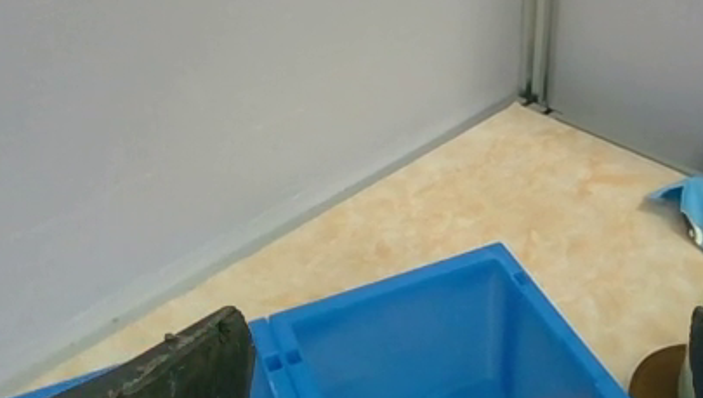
Query: Out of the spot at (321,386) and the spot at (627,87), which is closer in? Tell me briefly.
Result: That would be the spot at (321,386).
Query: Tell me how far into the scene the spot at (4,214) sits, measured from the camera. (in inches) Tell me briefly.
Result: Estimated at 21.9 inches.
Query: The spot at (700,285) or the spot at (346,317): which one is nearer the camera? Tell me briefly.
Result: The spot at (346,317), it seems.
Query: Estimate how far from the lens the spot at (403,386) is. (in inches) Tell me briefly.
Result: 19.5 inches, roughly.
Query: Guess how far the spot at (155,188) is from the lens. (in inches) Tell me briefly.
Result: It's about 24.5 inches away.
